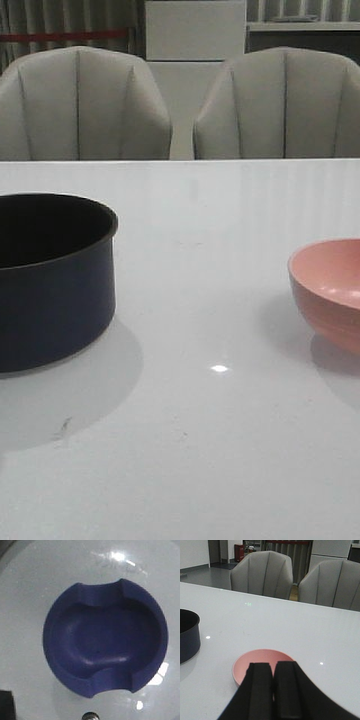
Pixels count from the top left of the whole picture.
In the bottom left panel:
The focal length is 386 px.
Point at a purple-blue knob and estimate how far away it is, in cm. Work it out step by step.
Location: (107, 638)
Edge pixels: (43, 644), (167, 633)
Span in pixels = sqrt((167 - 43)**2 + (644 - 633)**2) = 124 px
True span ~ 5.8 cm
Depth = focal length * true span / span in pixels = 386 * 5.8 / 124 = 18.1 cm
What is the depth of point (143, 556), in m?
0.24
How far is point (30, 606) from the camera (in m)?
0.23
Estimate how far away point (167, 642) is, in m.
0.19
